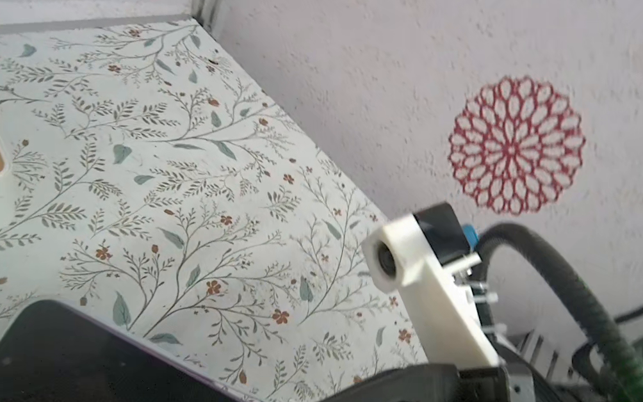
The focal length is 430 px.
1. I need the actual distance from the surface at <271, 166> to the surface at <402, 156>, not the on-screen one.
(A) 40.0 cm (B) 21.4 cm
B
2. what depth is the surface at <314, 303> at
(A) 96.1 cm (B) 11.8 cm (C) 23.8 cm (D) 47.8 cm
D
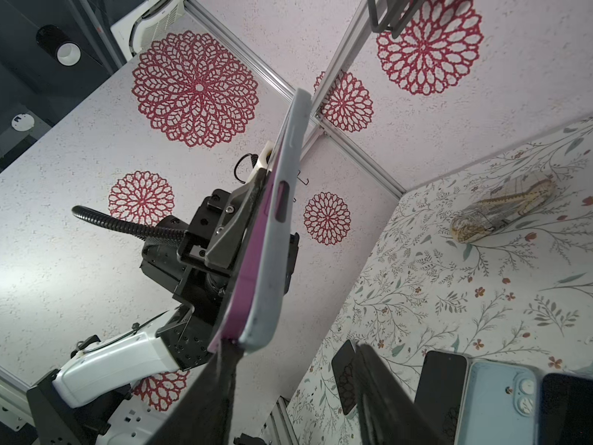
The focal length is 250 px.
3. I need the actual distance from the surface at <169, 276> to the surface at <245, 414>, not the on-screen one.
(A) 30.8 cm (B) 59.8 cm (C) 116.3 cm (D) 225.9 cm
B
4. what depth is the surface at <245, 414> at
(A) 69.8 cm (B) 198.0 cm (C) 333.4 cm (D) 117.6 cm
A
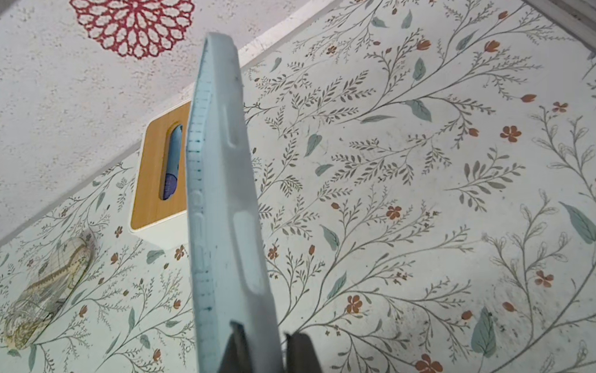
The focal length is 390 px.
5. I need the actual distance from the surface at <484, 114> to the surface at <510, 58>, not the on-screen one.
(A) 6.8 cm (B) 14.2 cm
A
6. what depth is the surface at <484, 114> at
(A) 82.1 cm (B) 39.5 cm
B
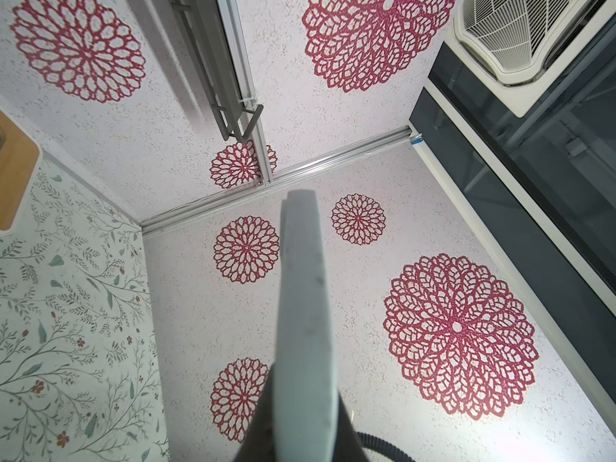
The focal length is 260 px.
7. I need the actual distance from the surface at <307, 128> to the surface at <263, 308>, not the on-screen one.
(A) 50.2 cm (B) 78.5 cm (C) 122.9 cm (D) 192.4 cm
A
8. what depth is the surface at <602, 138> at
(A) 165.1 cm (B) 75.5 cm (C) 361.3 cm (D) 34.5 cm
A
